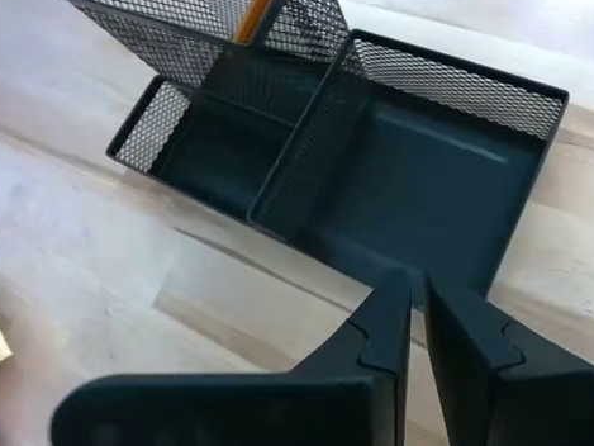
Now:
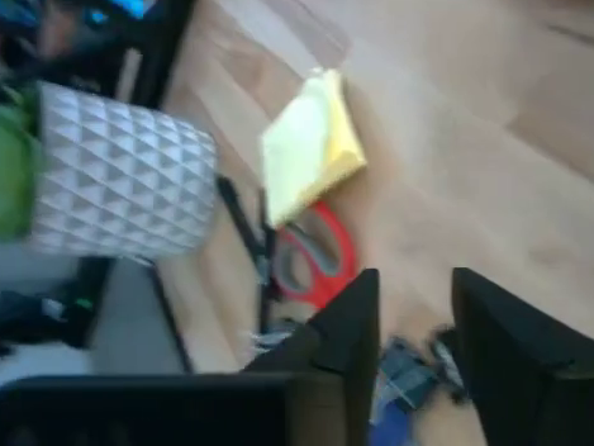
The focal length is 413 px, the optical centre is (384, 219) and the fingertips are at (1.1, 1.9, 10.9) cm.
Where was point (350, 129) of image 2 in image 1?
out of view
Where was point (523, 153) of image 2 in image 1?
[166, 325]
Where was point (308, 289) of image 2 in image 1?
out of view
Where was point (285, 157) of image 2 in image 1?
out of view
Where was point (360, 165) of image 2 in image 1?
[3, 357]
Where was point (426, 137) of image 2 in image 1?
[82, 319]
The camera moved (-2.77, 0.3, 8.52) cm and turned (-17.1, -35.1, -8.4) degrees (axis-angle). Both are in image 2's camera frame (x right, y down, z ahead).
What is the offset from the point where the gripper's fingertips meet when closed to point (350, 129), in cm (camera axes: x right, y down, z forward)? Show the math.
Same point in image 1: out of view, so can't triangulate
Depth ≈ 23.0 cm
Right of the camera = (x − centre x) × depth ÷ focal length = (350 − 384) × 23.0 ÷ 413 = -1.9 cm
Down from the camera = (y − centre y) × depth ÷ focal length = (129 − 219) × 23.0 ÷ 413 = -5.0 cm
Offset = (right, down, depth) − fingertips = (-1.9, -5.0, 23.0) − (1.1, 1.9, 10.9) = (-3.0, -6.9, 12.1) cm
Between the fingers? no
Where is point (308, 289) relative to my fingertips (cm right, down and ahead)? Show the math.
Same point in image 1: out of view, so can't triangulate
Depth ≈ 25.3 cm
Right of the camera = (x − centre x) × depth ÷ focal length = (308 − 384) × 25.3 ÷ 413 = -4.7 cm
Down from the camera = (y − centre y) × depth ÷ focal length = (289 − 219) × 25.3 ÷ 413 = 4.3 cm
Offset = (right, down, depth) − fingertips = (-4.7, 4.3, 25.3) − (1.1, 1.9, 10.9) = (-5.8, 2.4, 14.4) cm
Between the fingers? no
